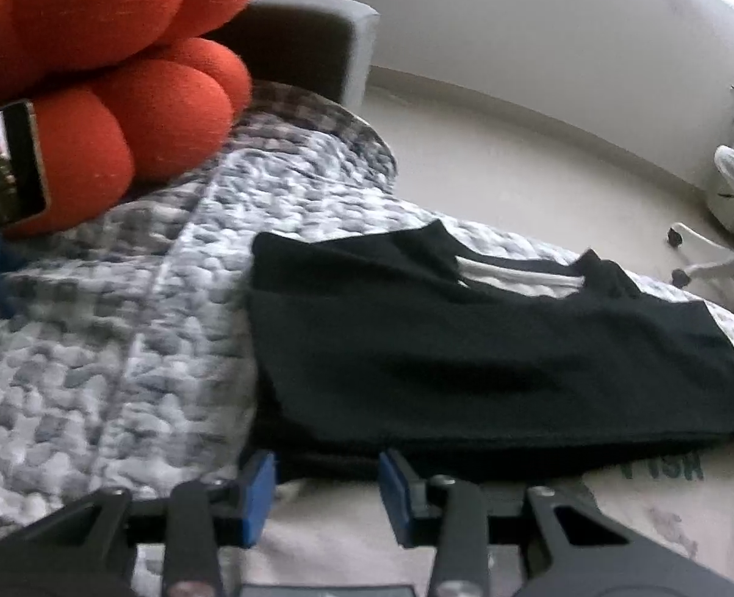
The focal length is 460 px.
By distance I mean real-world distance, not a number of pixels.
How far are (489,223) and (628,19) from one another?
1356mm

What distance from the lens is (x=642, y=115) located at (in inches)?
69.01

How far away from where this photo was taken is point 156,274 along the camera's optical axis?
26.1 centimetres

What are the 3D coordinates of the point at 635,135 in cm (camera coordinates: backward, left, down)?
(-182.4, -130.1, -81.8)

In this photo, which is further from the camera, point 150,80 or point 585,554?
point 150,80

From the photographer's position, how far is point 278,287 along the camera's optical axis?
0.239 m

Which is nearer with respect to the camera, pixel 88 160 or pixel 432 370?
pixel 432 370

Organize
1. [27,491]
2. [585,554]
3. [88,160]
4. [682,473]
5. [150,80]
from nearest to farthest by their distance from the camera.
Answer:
1. [585,554]
2. [27,491]
3. [682,473]
4. [88,160]
5. [150,80]

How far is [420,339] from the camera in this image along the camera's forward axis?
242mm

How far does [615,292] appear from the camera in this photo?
32.5 centimetres

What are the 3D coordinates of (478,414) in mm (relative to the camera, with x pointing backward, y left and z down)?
(-211, -54, 55)

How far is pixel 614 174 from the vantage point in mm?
1780

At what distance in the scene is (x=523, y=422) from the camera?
0.214 metres

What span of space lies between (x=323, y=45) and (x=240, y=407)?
1.415 ft

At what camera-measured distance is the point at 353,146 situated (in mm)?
534

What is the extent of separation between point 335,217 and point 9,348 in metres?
0.250

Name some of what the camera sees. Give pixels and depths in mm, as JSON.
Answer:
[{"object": "black shirt", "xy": [484, 351], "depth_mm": 248}]

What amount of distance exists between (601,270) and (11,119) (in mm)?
434
